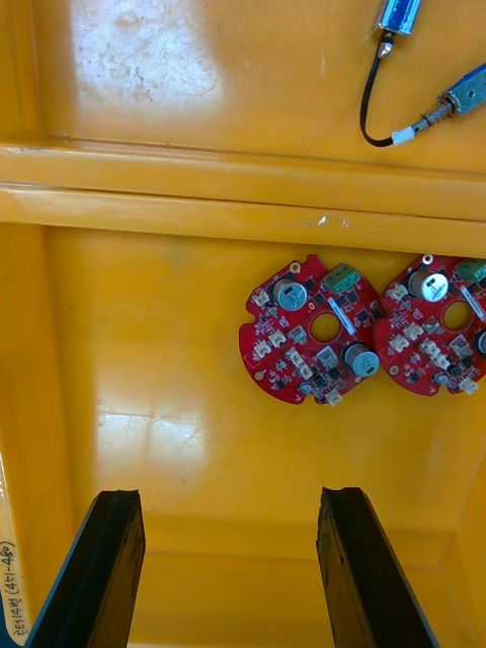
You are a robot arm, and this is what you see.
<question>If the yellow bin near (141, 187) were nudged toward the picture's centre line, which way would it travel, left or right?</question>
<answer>right</answer>
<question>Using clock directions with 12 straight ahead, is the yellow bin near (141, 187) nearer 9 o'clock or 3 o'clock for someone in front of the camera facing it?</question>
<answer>3 o'clock</answer>
